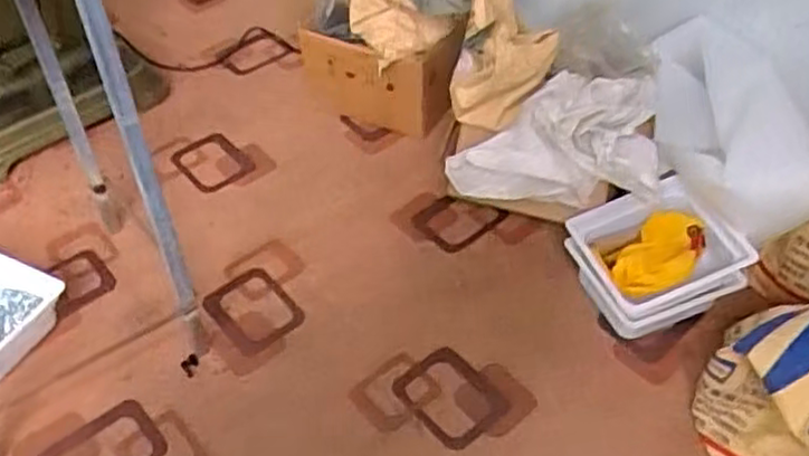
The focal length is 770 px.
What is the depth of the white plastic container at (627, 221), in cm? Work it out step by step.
Edge pixels: (588, 295), (737, 231)
Physical size ≈ 30.0 cm
Size in the image = √((737 - 588)² + (295 - 231)²) = 162 px
Distance = focal length · physical size / size in the image = 770 · 30.0 / 162 = 142.6 cm
